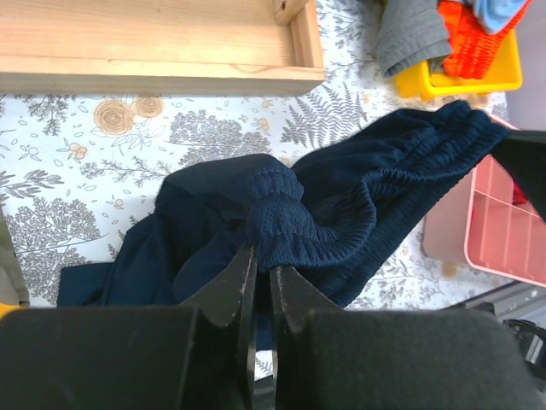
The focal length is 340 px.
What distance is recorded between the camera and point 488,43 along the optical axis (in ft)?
1.763

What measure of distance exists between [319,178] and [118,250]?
0.791 ft

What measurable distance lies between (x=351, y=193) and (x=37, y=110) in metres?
0.326

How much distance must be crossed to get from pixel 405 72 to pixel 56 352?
1.883ft

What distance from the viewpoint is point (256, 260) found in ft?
0.403

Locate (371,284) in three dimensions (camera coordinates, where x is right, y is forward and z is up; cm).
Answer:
(15.8, 50.0, -11.5)

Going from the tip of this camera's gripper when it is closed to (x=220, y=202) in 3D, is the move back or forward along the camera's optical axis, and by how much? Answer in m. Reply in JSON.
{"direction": "forward", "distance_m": 0.039}

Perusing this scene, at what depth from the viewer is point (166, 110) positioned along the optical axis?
387 millimetres

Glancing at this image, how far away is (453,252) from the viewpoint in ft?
1.591

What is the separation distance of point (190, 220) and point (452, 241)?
410 mm

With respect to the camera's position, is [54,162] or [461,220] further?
[461,220]

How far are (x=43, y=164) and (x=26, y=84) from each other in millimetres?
75

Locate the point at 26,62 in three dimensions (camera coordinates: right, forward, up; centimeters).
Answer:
(-21.1, 29.1, 12.8)

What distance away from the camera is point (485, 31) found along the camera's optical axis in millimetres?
526

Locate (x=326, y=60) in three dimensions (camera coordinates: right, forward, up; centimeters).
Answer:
(8.7, 48.3, 21.4)

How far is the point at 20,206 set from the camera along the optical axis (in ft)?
1.065

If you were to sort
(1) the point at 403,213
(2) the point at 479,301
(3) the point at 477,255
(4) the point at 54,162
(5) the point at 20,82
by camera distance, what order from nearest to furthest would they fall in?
(1) the point at 403,213
(5) the point at 20,82
(4) the point at 54,162
(3) the point at 477,255
(2) the point at 479,301

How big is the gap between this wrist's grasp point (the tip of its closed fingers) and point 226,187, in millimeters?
39

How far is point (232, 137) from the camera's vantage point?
41.9cm

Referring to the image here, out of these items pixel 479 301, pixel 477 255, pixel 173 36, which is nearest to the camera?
pixel 173 36

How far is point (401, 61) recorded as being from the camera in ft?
1.515

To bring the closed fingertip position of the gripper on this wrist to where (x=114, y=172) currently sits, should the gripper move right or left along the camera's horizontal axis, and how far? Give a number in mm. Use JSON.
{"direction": "left", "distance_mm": 163}

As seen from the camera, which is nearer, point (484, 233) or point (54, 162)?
point (54, 162)

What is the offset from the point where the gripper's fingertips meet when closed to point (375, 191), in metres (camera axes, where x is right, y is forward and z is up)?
(0.071, 0.062, 0.028)

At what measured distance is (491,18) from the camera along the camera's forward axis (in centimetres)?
50.9

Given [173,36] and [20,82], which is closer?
[20,82]

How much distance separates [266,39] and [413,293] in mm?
440
